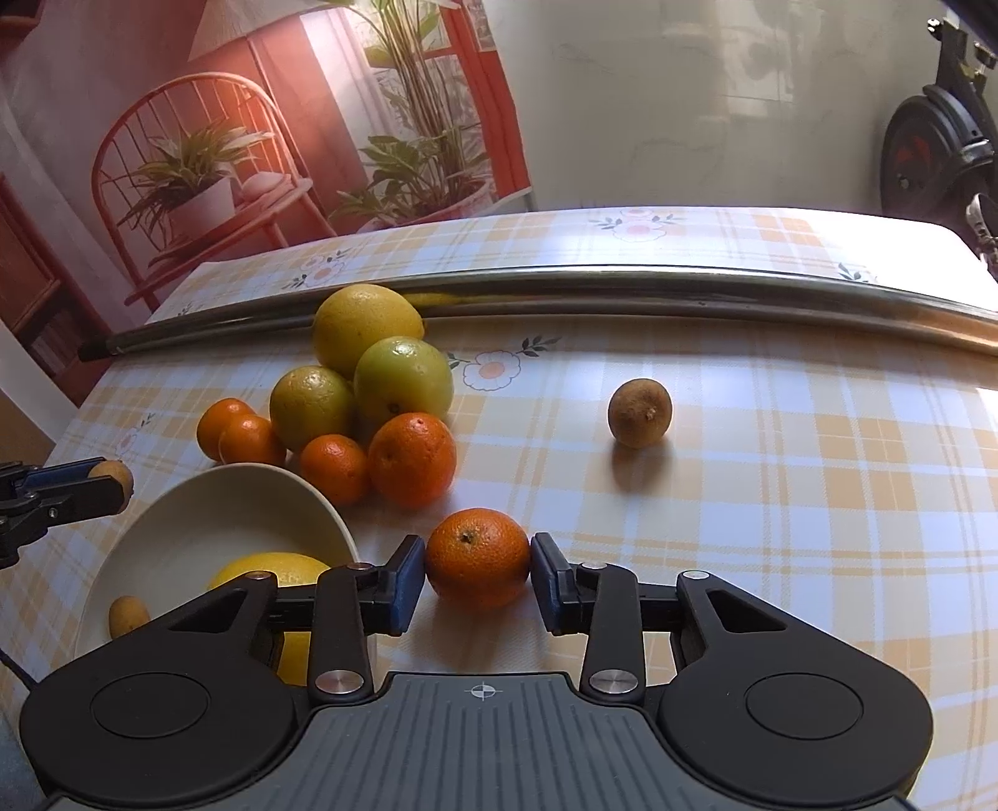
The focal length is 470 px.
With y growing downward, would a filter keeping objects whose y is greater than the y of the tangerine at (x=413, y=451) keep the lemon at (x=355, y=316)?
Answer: No
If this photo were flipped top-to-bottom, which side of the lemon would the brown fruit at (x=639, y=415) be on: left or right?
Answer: Right
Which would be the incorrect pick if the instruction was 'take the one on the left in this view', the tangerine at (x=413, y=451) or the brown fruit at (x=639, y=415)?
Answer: The brown fruit
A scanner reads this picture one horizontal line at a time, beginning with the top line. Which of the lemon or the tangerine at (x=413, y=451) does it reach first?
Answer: The lemon
